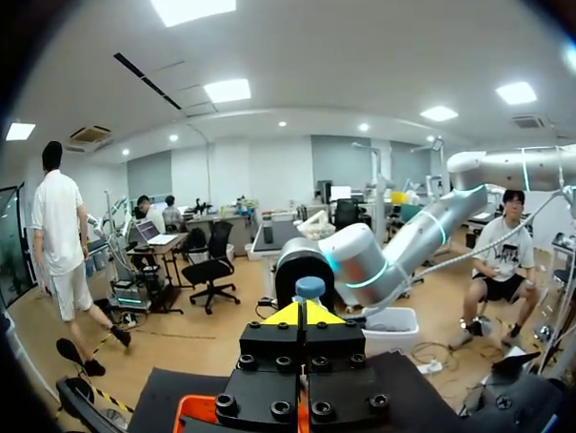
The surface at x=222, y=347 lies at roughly one hundred thirty-four centimetres from the camera.
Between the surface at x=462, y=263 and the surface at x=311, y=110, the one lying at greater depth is the surface at x=311, y=110.
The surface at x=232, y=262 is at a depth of three hundred thirty-six centimetres.
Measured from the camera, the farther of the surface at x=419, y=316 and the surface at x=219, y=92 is the surface at x=219, y=92.
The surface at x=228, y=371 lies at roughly one hundred nine centimetres from the camera.
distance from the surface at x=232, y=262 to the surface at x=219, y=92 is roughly two hundred seventy-two centimetres
